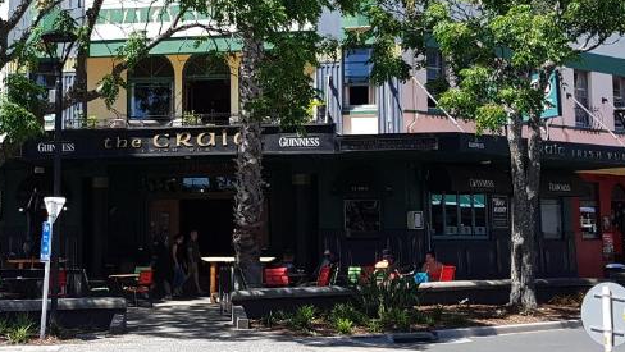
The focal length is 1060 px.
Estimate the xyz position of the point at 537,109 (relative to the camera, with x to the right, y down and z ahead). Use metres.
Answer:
(4.03, -1.21, 19.49)

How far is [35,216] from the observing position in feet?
83.8

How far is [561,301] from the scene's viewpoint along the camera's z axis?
2293 cm

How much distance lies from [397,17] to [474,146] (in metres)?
3.59

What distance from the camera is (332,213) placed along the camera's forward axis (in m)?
25.5

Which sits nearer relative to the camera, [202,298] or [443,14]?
[443,14]

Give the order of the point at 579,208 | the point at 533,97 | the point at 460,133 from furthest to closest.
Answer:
the point at 579,208 > the point at 460,133 > the point at 533,97

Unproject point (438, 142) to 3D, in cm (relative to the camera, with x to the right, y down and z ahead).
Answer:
(269, -73, 2307)

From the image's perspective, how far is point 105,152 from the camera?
22.8 m

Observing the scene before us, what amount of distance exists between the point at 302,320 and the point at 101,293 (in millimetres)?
5854

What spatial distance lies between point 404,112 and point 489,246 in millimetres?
4221

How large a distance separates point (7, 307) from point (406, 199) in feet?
36.8

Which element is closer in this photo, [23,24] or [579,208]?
[23,24]

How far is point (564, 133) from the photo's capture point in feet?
96.6

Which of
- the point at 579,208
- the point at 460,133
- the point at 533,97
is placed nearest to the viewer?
the point at 533,97

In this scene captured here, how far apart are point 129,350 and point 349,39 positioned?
8.48 meters

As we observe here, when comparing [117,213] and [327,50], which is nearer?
[327,50]

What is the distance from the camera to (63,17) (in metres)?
17.3

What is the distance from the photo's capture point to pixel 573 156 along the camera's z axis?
26.0 metres

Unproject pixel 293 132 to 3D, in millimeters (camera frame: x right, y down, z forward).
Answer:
(-391, -909, 22084)

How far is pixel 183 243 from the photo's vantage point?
25.8 meters

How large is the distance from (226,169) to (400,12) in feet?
20.5

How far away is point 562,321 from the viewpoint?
66.0 ft
